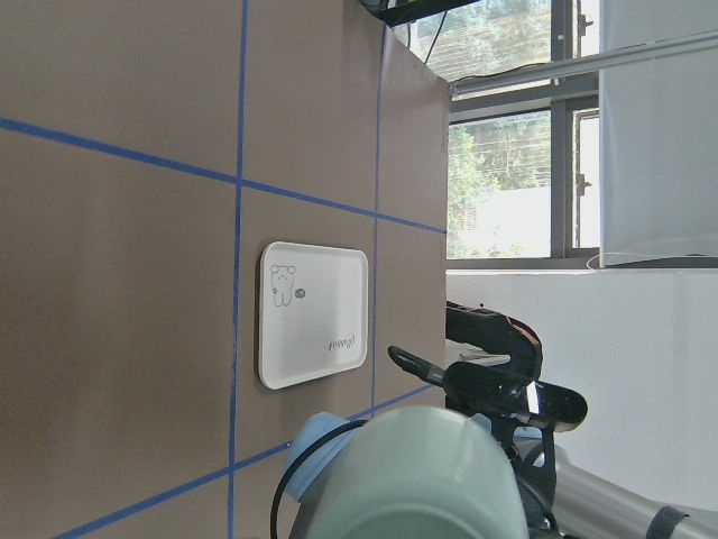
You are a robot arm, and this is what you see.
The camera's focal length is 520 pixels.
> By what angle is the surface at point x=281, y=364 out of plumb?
89°.
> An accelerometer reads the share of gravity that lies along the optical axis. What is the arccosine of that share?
59°.
